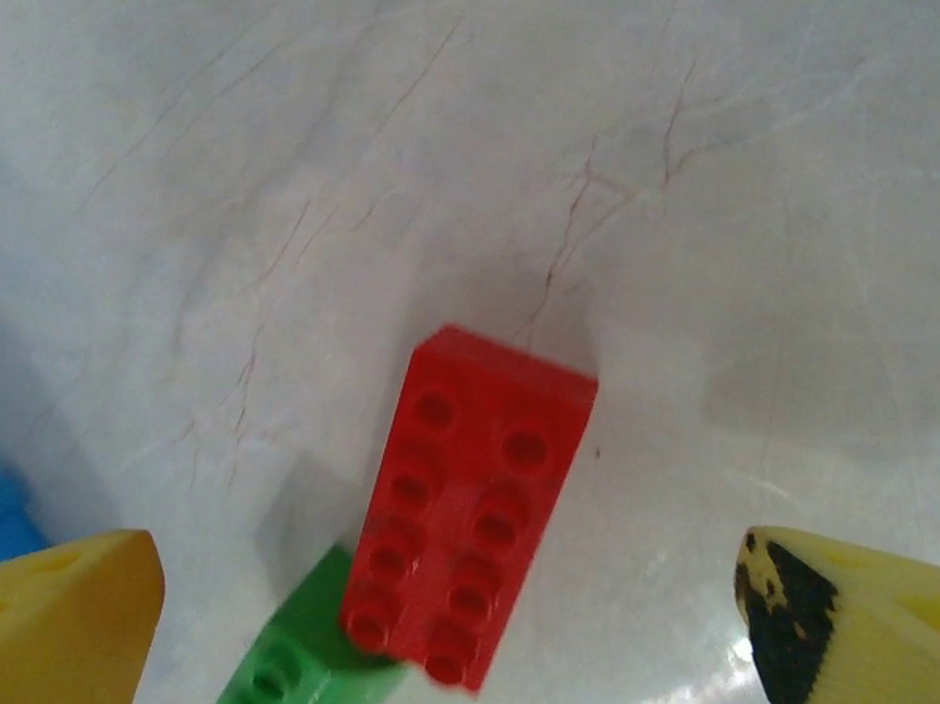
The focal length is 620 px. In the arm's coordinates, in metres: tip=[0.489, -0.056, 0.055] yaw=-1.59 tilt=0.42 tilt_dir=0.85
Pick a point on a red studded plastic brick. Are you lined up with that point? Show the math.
Red studded plastic brick: pixel (469, 507)
Where the gripper would land: (474, 514)
Error right in the picture ≈ -0.001 m
Error up in the picture ≈ 0.001 m
Picture right, in the arm's axes = (cos(yaw), sin(yaw)) = (cos(-1.59), sin(-1.59)) = (-0.019, -1.000)
Picture up, in the arm's axes = (-sin(yaw), cos(yaw)) = (1.000, -0.019)
Move = error right * picture right + error up * picture up = -0.001 * (-0.019, -1.000) + 0.001 * (1.000, -0.019) = (0.001, 0.001) m
New position = tip + move = (0.489, -0.056) + (0.001, 0.001) = (0.490, -0.055) m
Length of the move = sqrt(0.001^2 + 0.001^2) = 0.001 m
Lined up (within 0.02 m)? 0.001 < 0.02, so yes
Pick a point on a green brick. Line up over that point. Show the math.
Green brick: pixel (295, 665)
Where the gripper would land: (474, 514)
Error right in the picture ≈ -0.034 m
Error up in the picture ≈ -0.034 m
Picture right, in the arm's axes = (cos(yaw), sin(yaw)) = (cos(-1.59), sin(-1.59)) = (-0.019, -1.000)
Picture up, in the arm's axes = (-sin(yaw), cos(yaw)) = (1.000, -0.019)
Move = error right * picture right + error up * picture up = -0.034 * (-0.019, -1.000) + (-0.034) * (1.000, -0.019) = (-0.033, 0.035) m
New position = tip + move = (0.489, -0.056) + (-0.033, 0.035) = (0.456, -0.021) m
Length of the move = sqrt((-0.033)^2 + 0.035^2) = 0.048 m
Already lined up (within 0.02 m)? 0.048 >= 0.02, so no
